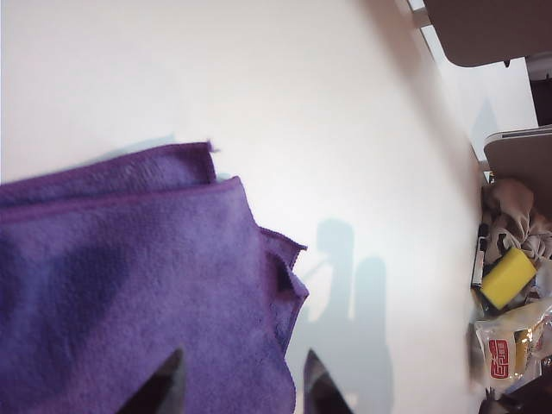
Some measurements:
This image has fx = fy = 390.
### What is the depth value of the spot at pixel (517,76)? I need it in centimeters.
122.4 centimeters.

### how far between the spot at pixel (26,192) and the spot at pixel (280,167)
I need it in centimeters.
16.9 centimeters.

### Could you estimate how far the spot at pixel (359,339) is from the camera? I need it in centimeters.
38.1 centimeters.

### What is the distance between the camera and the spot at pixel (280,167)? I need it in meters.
0.288 meters.

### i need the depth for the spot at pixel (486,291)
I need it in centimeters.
73.5 centimeters.

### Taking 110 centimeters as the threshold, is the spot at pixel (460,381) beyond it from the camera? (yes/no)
No.

